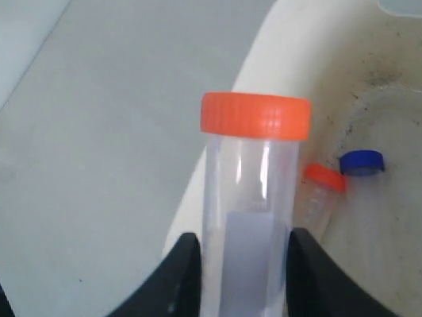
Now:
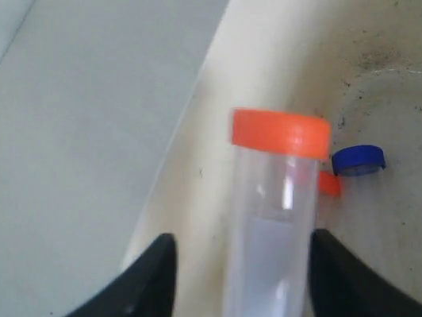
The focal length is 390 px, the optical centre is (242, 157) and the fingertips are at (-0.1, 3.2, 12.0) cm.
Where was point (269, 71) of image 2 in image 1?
[291, 81]
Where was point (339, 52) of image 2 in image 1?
[350, 69]
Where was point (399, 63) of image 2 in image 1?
[401, 82]
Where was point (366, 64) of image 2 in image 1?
[373, 81]
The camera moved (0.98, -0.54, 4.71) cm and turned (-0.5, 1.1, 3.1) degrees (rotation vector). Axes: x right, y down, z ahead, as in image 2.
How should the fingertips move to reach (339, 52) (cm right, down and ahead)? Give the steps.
Match in image 1: (350, 69)
Lens distortion: small
Corrected for the turn = (350, 69) rotated by (0.5, -1.1, -3.1) degrees = (337, 60)
Disparity in y = 60 - 52 = 8 px, too small to triangulate
Depth by eye: about 27.8 cm
Right of the camera = (x - centre x) * depth / focal length = (339 - 242) * 27.8 / 390 = 6.9 cm
Down from the camera = (y - centre y) * depth / focal length = (52 - 157) * 27.8 / 390 = -7.5 cm
Offset = (right, down, depth) - fingertips = (6.9, -7.5, 27.8) - (-0.1, 3.2, 12.0) = (7.0, -10.7, 15.8) cm
Would the fingertips close on that exact spot? no
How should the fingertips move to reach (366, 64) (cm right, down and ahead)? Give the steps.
Match in image 1: (373, 81)
Lens distortion: small
Corrected for the turn = (373, 81) rotated by (0.5, -1.1, -3.1) degrees = (361, 71)
Disparity in y = 71 - 64 = 7 px, too small to triangulate
Depth by eye: about 29.8 cm
Right of the camera = (x - centre x) * depth / focal length = (366 - 242) * 29.8 / 390 = 9.5 cm
Down from the camera = (y - centre y) * depth / focal length = (64 - 157) * 29.8 / 390 = -7.1 cm
Offset = (right, down, depth) - fingertips = (9.5, -7.1, 29.8) - (-0.1, 3.2, 12.0) = (9.6, -10.3, 17.8) cm
Would the fingertips close on that exact spot? no
